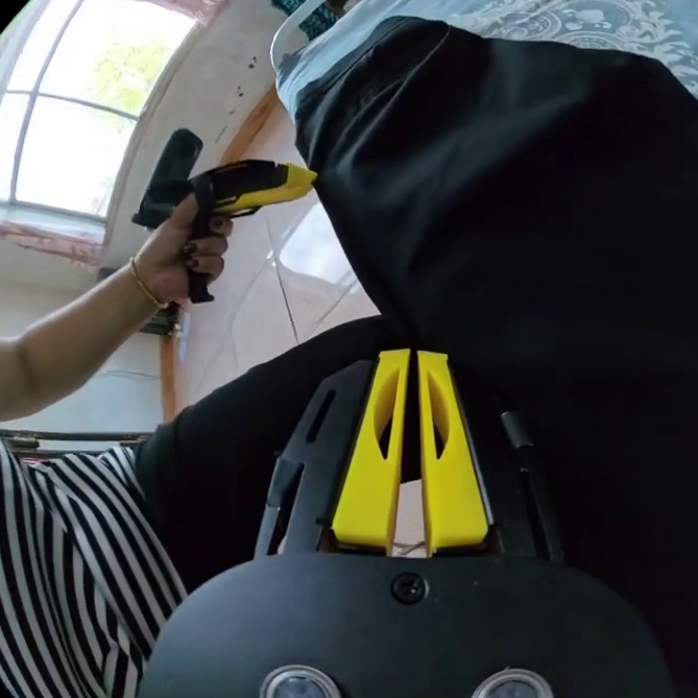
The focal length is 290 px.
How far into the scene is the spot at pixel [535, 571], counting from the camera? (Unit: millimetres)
37 millimetres.
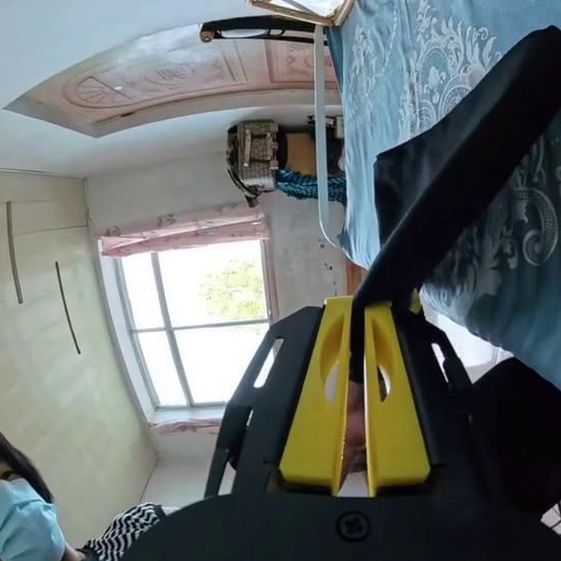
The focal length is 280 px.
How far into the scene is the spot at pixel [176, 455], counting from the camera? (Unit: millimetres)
3943 millimetres.
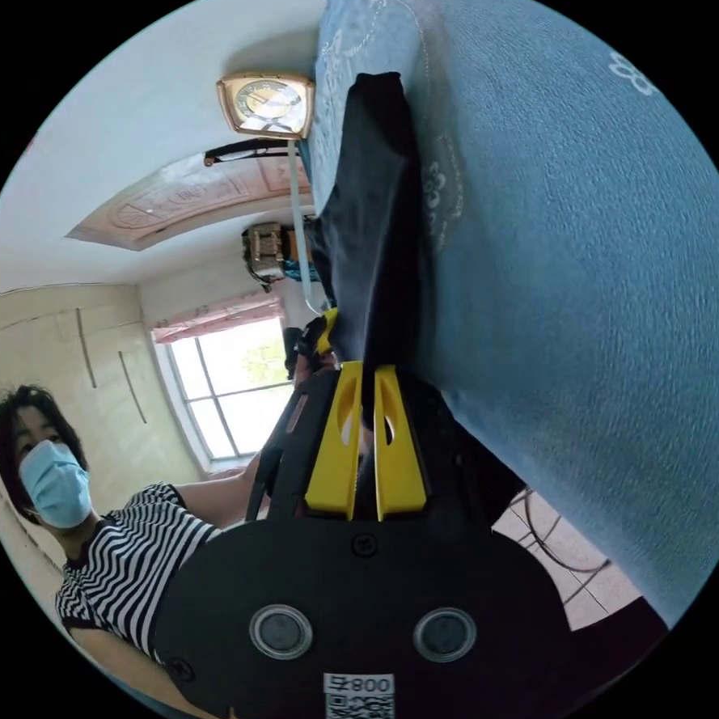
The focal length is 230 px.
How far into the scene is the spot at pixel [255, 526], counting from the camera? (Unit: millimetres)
44 millimetres.
